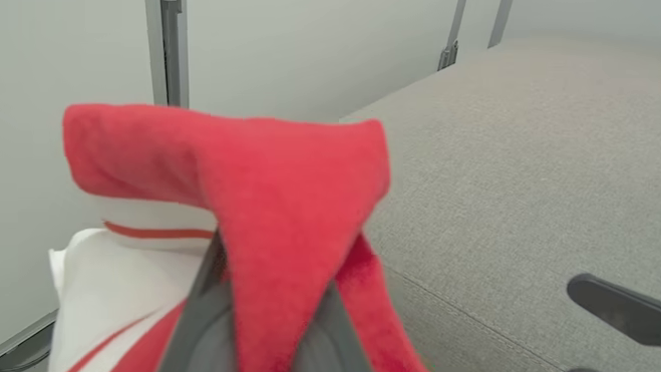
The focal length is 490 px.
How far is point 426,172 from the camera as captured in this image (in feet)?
1.877

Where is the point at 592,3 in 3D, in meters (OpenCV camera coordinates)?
(0.665, -0.469, 1.320)

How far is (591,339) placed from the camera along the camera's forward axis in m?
0.408

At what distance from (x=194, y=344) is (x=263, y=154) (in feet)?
0.129

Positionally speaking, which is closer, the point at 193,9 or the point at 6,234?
the point at 6,234

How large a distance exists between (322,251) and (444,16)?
5.101 feet

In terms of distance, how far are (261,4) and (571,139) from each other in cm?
51.8

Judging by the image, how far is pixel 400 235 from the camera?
0.495 meters

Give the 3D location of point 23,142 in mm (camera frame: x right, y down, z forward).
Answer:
(-374, -53, 556)

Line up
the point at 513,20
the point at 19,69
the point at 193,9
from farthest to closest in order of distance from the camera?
the point at 513,20 > the point at 193,9 > the point at 19,69

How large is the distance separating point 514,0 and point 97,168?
1554mm

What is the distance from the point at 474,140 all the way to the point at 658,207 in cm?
20.4

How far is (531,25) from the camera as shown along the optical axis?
145.4 cm

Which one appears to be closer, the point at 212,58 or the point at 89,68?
the point at 89,68

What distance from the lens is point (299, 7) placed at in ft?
2.993

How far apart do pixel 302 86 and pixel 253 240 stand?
3.177ft

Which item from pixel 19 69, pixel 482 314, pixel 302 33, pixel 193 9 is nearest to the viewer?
pixel 482 314

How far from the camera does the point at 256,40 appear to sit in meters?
0.847

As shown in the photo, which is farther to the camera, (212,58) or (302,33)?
(302,33)

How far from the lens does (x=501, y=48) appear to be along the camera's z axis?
3.501 feet

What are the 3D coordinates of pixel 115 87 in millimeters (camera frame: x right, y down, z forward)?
(-294, -135, 642)

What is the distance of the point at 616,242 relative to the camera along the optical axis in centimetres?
49.5

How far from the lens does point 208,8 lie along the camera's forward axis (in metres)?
0.728
